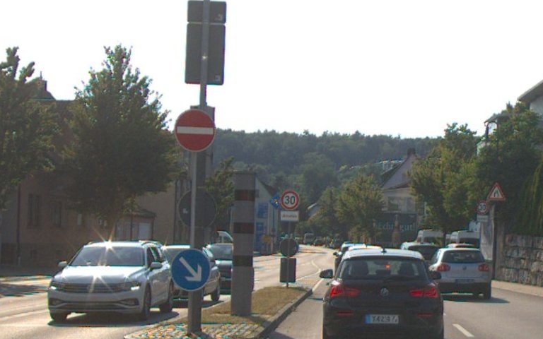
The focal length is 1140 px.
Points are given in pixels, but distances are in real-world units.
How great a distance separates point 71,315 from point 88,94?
40.7 m

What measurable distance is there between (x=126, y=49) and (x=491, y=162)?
21.8 m

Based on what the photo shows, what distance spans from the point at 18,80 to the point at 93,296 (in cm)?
2601

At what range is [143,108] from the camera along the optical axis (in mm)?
62264

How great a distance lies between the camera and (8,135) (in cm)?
4678

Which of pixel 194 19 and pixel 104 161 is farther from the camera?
pixel 104 161

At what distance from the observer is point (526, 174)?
169 ft

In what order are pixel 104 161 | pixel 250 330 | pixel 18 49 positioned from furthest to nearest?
pixel 104 161 → pixel 18 49 → pixel 250 330

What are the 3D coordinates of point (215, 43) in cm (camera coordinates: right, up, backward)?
(-82, 178, -1732)

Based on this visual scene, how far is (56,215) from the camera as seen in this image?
6349 cm

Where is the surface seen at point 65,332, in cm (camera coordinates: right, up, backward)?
(-344, -261, -1954)

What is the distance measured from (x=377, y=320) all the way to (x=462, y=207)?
42.3m

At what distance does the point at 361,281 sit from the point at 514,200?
3755cm

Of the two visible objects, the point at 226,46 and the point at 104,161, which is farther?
the point at 104,161

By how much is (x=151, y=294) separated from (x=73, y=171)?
37.7m

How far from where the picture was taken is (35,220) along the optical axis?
197 ft

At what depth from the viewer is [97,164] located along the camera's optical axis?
5884 centimetres

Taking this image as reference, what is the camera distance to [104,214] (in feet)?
203

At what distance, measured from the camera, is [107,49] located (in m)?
63.3

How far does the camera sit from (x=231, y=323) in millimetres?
19328

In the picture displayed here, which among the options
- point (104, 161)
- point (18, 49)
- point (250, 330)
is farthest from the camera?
point (104, 161)

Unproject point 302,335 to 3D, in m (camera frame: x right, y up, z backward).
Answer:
(0.51, -2.62, -18.85)

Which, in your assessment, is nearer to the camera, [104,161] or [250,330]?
[250,330]
